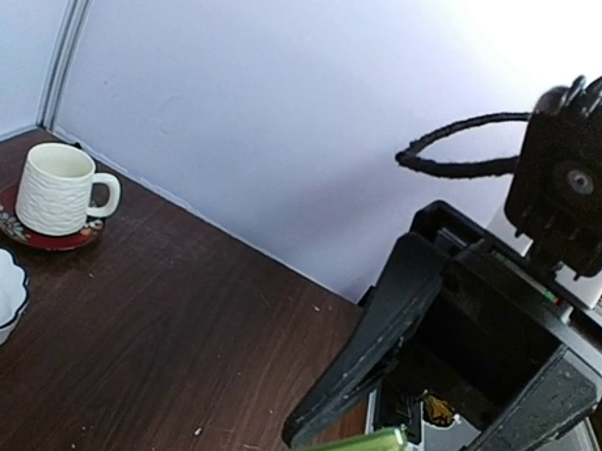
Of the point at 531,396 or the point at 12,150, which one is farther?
the point at 12,150

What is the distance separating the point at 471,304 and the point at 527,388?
3.9cm

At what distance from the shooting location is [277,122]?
0.705 meters

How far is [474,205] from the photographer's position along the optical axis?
69.0 centimetres

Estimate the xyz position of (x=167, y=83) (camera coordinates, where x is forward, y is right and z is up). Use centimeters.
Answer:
(71.5, -22.9, 24.8)

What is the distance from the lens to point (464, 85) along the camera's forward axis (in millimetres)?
622

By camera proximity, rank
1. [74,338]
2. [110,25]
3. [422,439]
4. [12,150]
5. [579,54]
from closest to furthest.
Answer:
[74,338], [422,439], [579,54], [12,150], [110,25]

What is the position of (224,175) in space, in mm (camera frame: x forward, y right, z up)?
(756, -131, 88)

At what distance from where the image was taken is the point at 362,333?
134 mm

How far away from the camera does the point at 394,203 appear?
0.715 meters

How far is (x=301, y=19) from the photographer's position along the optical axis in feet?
2.086

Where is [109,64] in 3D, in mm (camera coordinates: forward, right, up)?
(722, -346, 298)

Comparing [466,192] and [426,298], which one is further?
[466,192]

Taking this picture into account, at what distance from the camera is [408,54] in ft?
2.047

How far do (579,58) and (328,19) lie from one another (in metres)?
0.395

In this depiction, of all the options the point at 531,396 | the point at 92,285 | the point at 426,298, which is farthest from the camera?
the point at 92,285

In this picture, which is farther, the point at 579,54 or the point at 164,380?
the point at 579,54

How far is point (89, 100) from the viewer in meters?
0.755

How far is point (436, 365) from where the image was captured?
0.171 meters

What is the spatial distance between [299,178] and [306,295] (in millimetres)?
194

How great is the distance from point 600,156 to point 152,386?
0.432 m

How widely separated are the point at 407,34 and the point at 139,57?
0.450 m

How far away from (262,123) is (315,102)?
0.308 feet
